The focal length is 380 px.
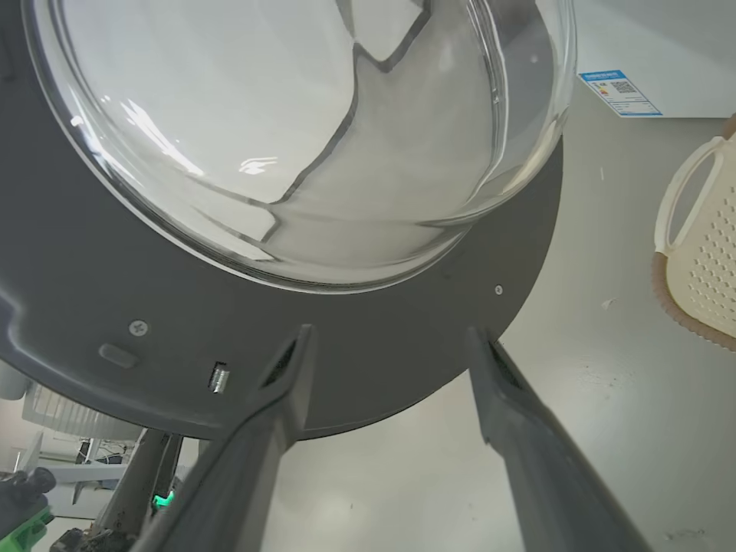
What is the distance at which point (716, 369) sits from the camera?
1.233 feet

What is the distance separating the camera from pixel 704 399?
14.71 inches

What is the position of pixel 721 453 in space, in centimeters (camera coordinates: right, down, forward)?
(35.6, 17.7, 34.1)

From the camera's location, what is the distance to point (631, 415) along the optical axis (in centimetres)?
43.4

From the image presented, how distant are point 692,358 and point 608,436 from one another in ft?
0.446

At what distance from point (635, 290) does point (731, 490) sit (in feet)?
0.842

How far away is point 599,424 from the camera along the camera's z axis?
1.515ft

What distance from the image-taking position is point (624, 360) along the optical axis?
0.471 m

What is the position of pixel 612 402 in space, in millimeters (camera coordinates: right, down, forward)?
(316, 163, 460)

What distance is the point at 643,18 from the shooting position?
348mm

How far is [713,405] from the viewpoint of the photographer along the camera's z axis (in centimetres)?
36.5

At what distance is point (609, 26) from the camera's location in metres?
0.384

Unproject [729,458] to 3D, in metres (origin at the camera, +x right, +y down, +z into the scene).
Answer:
(0.358, 0.179, 0.333)

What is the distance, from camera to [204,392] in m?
0.160
